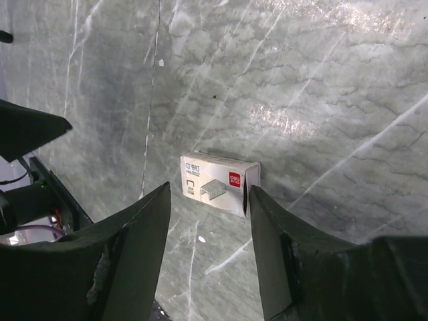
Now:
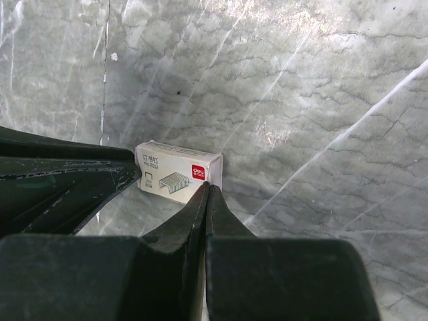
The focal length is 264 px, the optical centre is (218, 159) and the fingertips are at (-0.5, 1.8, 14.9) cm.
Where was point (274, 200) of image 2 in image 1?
[297, 204]
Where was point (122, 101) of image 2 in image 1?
[166, 103]
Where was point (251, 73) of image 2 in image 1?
[281, 80]
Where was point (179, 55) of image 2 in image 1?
[216, 62]
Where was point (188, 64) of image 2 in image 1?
[224, 71]
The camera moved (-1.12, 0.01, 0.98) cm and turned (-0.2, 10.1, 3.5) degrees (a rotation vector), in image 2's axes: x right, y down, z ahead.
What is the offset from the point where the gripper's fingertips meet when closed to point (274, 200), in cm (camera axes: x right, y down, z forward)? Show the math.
Same point in image 1: (297, 204)
Lens distortion: small
Corrected for the turn = (297, 204) rotated by (0.2, -10.1, -3.5) degrees = (251, 198)
Disparity in x = 251 - 274 = -23 px
Pixels from centre = 251 - 218 = 33 px
Depth = (focal length × move right - pixels from centre × move ahead) / disparity = (264 × (-1.12) - 33 × 0.98) / (-23) = (-295.68 - 32.34) / (-23) = -328.02 / (-23) = 14.3 cm
Right of the camera = (x - centre x) × depth / focal length = (274 - 218) × 14.3 / 264 = 3.0 cm
Down from the camera = (y - centre y) × depth / focal length = (200 - 159) × 14.3 / 264 = 2.2 cm
Offset = (right, down, depth) - fingertips = (3.0, 2.2, 14.3) - (-0.5, 1.8, 14.9) = (3.5, 0.4, -0.6) cm
Would closing now pinch that exact spot? maybe
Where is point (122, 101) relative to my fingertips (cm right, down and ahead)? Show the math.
Same point in image 1: (166, 103)
Lens distortion: small
Corrected for the turn = (166, 103) rotated by (0.2, -10.1, -3.5) degrees = (112, 104)
Disparity in x = 112 - 122 = -10 px
Pixels from centre = 112 - 218 = -106 px
Depth = (focal length × move right - pixels from centre × move ahead) / disparity = (264 × (-1.12) - (-106) × 0.98) / (-10) = (-295.68 - (-103.88)) / (-10) = -191.8 / (-10) = 19.2 cm
Right of the camera = (x - centre x) × depth / focal length = (122 - 218) × 19.2 / 264 = -7.0 cm
Down from the camera = (y - centre y) × depth / focal length = (101 - 159) × 19.2 / 264 = -4.2 cm
Offset = (right, down, depth) - fingertips = (-7.0, -4.2, 19.2) - (-0.5, 1.8, 14.9) = (-6.5, -6.0, 4.3) cm
Would closing now pinch that exact spot? no
